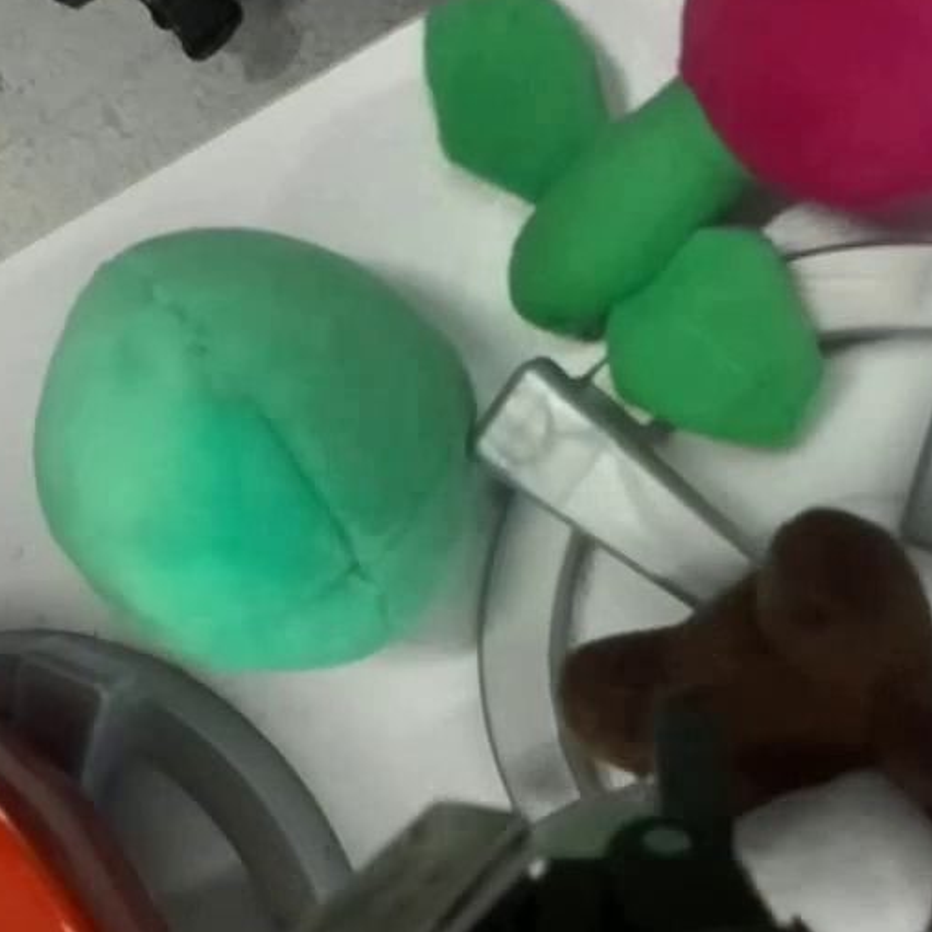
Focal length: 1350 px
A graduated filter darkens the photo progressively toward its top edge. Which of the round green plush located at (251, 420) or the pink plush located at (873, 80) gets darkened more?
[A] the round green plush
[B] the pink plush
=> B
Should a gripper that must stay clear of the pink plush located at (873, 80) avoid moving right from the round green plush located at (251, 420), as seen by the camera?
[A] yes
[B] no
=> A
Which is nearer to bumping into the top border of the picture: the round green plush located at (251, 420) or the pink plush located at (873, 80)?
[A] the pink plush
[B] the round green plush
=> A
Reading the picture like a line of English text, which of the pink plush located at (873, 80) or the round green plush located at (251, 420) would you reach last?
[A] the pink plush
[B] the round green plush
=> A
